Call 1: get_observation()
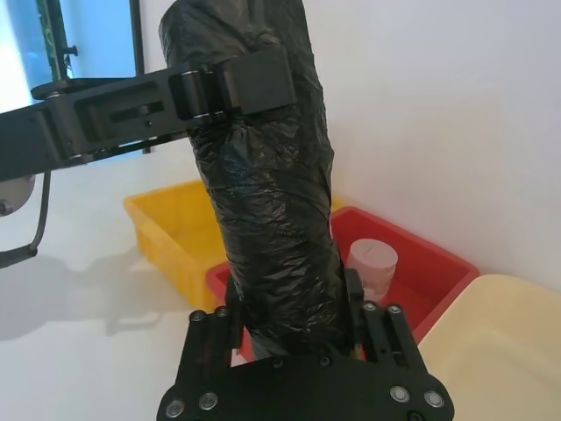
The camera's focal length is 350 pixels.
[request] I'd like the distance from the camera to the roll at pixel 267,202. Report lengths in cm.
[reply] 14.0 centimeters
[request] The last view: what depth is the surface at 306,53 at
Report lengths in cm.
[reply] 13.4 centimeters
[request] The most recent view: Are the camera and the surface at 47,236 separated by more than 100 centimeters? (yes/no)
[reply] no
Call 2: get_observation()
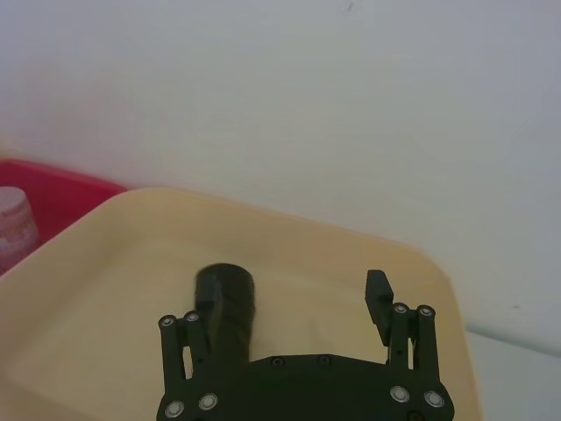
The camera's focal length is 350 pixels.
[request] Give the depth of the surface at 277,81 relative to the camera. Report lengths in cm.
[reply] 31.1 centimeters
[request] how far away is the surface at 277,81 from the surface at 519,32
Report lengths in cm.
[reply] 18.4 centimeters
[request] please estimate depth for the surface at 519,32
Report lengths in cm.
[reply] 23.5 centimeters
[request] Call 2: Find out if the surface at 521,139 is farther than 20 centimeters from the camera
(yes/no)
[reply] yes
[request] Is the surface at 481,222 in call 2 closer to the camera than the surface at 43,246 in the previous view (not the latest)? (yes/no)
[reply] yes
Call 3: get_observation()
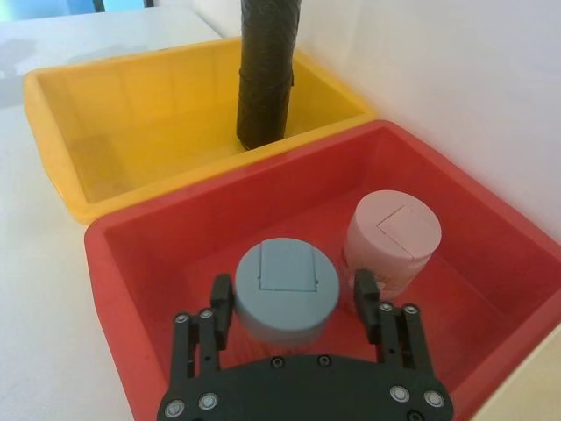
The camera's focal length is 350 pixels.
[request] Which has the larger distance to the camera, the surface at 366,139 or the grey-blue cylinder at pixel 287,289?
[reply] the surface at 366,139
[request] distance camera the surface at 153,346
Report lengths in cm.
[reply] 15.1 centimeters
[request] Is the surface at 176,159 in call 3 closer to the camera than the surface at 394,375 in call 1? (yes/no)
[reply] no
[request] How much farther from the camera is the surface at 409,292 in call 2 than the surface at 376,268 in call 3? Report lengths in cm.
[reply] 15.5 centimeters
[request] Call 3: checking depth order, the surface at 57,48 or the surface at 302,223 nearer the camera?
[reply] the surface at 302,223
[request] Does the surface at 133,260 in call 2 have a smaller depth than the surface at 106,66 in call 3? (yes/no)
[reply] no
